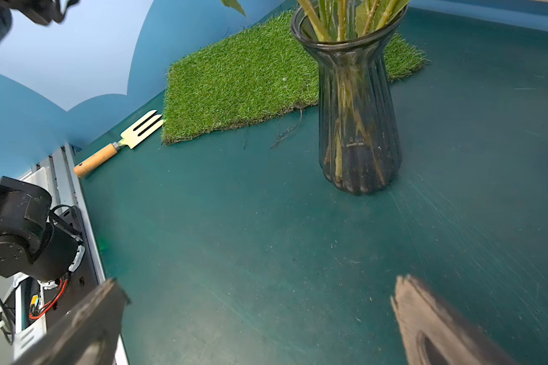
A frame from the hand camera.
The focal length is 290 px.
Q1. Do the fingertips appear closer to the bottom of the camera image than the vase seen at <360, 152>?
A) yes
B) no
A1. A

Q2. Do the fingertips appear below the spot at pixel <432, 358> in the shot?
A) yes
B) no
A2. B

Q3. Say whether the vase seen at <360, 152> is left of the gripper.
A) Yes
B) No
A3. B

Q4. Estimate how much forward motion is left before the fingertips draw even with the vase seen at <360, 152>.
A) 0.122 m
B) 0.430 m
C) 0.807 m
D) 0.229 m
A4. D

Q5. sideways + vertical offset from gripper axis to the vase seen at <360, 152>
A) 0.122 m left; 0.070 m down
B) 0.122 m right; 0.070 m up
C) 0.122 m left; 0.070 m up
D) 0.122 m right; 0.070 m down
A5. D

